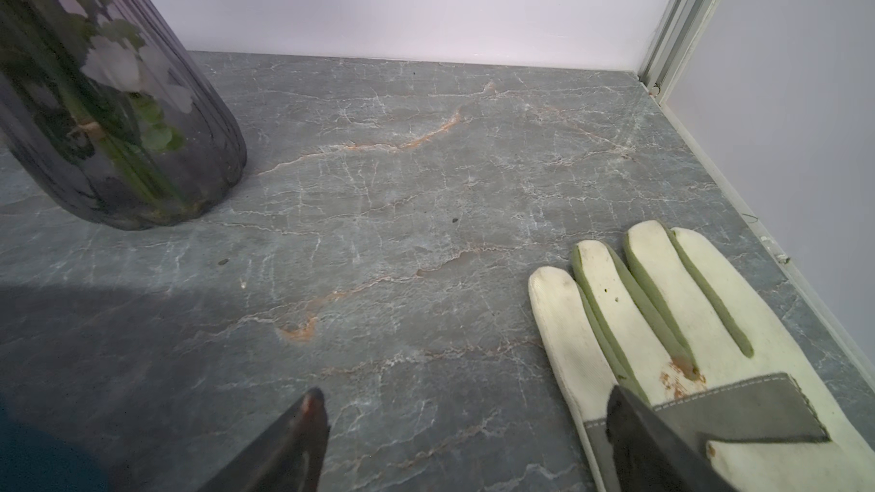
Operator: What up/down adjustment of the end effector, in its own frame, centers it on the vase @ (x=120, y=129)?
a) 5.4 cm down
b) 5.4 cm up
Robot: b
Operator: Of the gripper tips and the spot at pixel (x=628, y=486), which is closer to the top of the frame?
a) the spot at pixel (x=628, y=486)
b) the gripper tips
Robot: b
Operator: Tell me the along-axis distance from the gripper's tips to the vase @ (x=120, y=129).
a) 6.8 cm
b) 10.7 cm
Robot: b
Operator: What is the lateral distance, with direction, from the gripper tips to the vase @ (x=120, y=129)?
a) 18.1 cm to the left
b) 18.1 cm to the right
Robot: a
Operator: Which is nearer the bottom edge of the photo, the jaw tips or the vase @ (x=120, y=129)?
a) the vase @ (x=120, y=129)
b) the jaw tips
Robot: b
